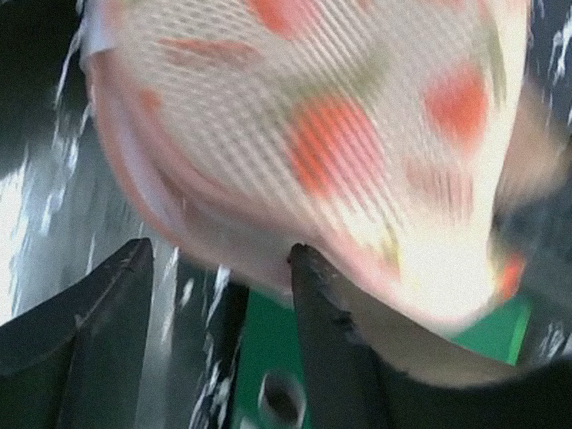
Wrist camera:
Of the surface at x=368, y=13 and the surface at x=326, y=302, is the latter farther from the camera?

no

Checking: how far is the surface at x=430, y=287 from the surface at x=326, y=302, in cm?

~3.9 cm

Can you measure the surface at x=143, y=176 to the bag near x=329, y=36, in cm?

~5.8 cm

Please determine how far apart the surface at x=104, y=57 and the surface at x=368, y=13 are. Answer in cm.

~6.7 cm

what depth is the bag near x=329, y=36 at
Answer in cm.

~13.4 cm

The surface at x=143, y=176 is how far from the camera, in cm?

~14.2 cm

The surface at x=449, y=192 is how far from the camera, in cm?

~13.5 cm

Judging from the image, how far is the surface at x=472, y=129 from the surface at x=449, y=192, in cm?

~1.6 cm

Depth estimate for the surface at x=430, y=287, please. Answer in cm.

~13.6 cm

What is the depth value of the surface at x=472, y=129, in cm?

~13.6 cm

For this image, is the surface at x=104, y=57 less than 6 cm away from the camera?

no

